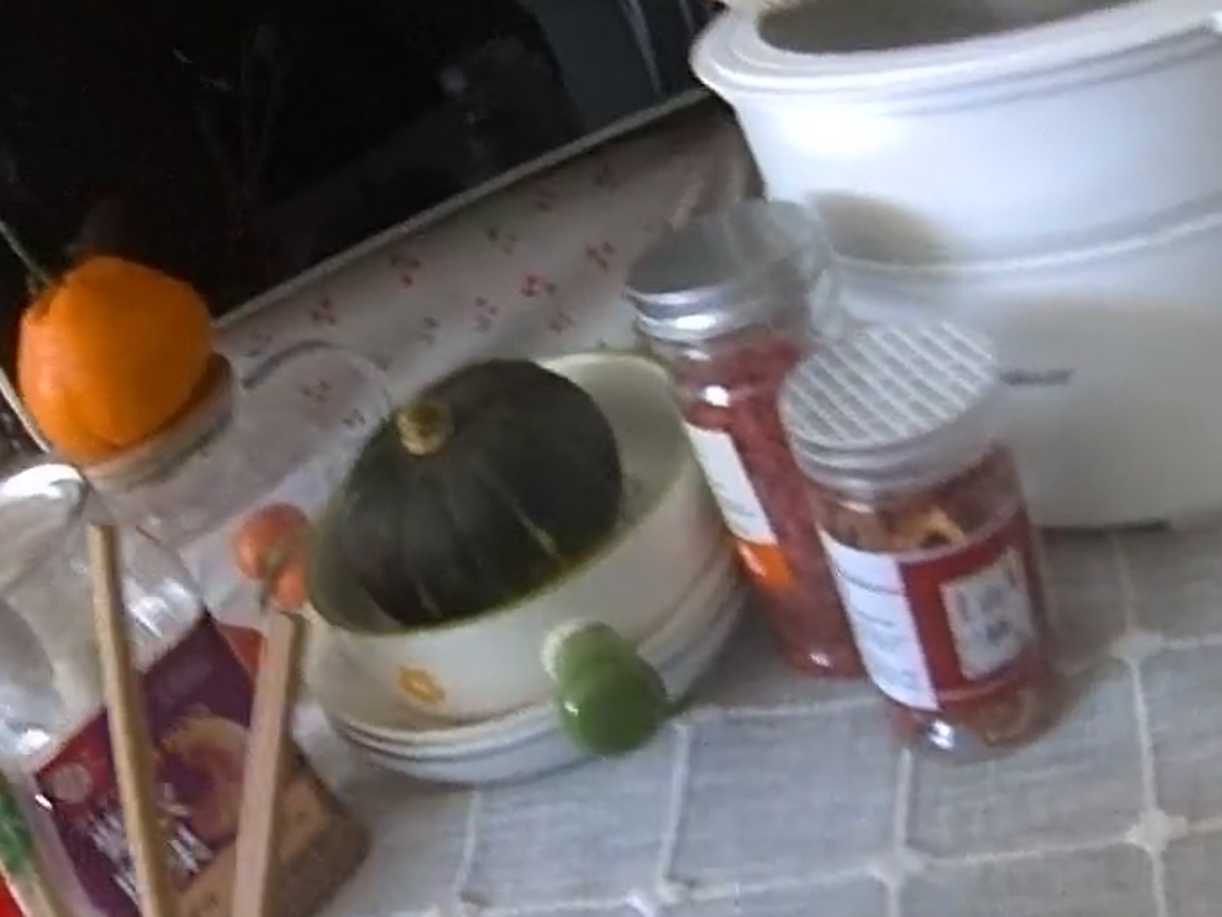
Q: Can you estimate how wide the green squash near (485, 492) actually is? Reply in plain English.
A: Roughly 102 millimeters.
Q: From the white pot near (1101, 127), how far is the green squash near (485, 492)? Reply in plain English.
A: Looks like 218 millimeters.
